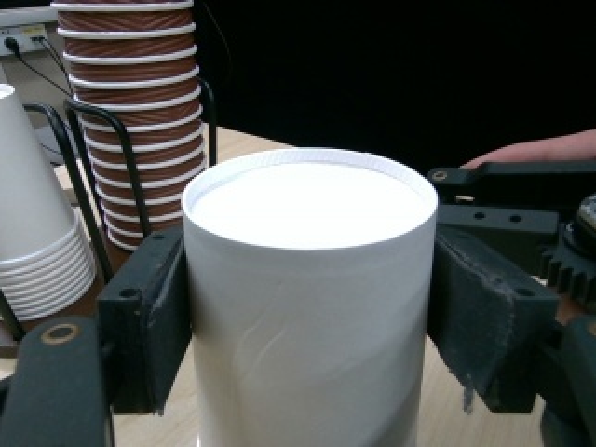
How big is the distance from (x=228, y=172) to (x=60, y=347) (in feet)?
0.169

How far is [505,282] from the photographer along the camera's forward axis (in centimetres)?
7.1

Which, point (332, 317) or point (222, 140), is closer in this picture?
point (332, 317)

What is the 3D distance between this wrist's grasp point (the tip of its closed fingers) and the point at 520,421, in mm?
184

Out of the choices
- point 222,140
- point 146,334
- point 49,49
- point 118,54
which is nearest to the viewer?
point 146,334

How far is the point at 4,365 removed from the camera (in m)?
0.234

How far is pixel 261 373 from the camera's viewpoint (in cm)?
7.7

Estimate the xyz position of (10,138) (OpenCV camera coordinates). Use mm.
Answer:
(-155, -46, 208)

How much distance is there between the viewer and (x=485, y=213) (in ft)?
0.520

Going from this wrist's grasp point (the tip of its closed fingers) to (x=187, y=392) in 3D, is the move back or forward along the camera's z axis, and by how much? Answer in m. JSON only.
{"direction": "forward", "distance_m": 0.111}

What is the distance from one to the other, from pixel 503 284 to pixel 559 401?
0.019m

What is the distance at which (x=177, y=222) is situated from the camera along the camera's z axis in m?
0.301

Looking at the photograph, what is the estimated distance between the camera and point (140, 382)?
0.228 feet

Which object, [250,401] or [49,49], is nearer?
[250,401]

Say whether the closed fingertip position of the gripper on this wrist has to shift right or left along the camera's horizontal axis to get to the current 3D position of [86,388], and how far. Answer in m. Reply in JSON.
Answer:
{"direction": "left", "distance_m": 0.031}

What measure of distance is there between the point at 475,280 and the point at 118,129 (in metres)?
0.234

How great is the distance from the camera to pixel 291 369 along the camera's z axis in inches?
2.96

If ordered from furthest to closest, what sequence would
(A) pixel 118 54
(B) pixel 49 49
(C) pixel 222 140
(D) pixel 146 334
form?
(B) pixel 49 49 → (C) pixel 222 140 → (A) pixel 118 54 → (D) pixel 146 334

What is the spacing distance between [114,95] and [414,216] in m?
0.232

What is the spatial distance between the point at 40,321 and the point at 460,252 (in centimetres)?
26.4

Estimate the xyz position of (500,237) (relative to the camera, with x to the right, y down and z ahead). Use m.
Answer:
(0.073, 0.005, 0.151)

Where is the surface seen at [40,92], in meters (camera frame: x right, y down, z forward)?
(-0.918, -0.468, 1.376)

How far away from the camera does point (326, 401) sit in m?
0.078

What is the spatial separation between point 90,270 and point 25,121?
108 millimetres

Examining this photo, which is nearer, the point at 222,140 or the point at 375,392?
the point at 375,392

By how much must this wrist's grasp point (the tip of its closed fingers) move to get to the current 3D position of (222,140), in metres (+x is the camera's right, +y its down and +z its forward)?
(-0.104, -0.118, 0.421)

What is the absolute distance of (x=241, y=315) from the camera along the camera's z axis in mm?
74
